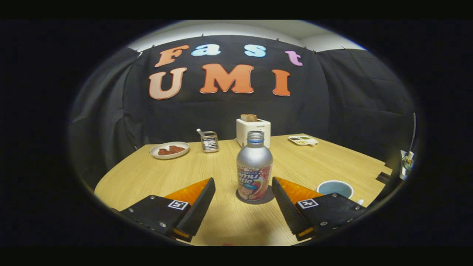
From the camera's view, can you rule out the cup being to the left of the silver metal bottle at pixel [254, 168]? -> Yes.
To have a horizontal scan of the image reach the cup only after the silver metal bottle at pixel [254, 168], should it begin at the left or right edge? -> Left.
